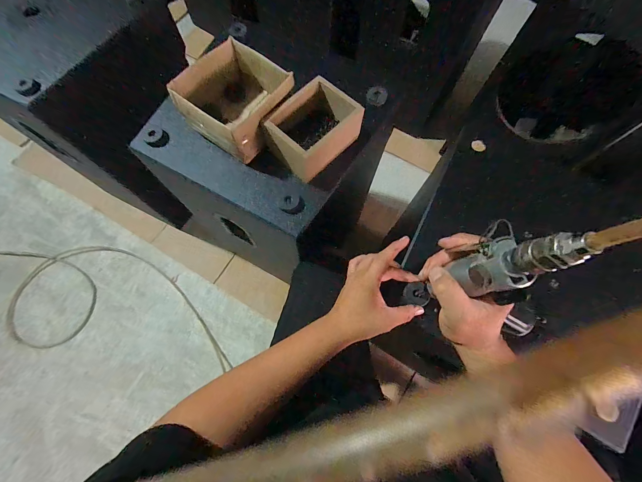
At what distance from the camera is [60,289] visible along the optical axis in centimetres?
103.9

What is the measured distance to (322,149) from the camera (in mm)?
457

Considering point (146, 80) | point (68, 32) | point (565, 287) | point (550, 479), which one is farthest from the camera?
point (146, 80)

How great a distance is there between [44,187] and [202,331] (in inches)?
32.86

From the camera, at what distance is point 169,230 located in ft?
3.758

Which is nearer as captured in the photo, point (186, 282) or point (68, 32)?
point (68, 32)

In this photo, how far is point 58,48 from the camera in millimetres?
631

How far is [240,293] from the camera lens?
1089 millimetres

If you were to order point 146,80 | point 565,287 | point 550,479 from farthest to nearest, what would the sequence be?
point 146,80
point 565,287
point 550,479

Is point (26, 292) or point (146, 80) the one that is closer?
point (146, 80)

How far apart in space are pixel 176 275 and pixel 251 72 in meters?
0.863

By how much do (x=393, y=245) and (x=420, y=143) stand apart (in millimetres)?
1104

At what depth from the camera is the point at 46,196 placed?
1115mm

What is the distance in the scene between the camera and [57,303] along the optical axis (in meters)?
1.031

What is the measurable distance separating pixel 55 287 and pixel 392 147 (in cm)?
148.6

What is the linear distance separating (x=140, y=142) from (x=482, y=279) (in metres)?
0.581

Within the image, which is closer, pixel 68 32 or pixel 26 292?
pixel 68 32

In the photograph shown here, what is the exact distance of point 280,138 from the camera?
445 millimetres

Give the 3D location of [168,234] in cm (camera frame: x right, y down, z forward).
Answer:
(-61.4, -2.8, 114.4)

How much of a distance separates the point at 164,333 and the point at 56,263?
498 millimetres

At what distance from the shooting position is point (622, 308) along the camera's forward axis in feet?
1.492

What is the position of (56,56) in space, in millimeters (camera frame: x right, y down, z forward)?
(-575, -401, 617)

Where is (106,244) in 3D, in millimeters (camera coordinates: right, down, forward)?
(-827, 13, 1098)
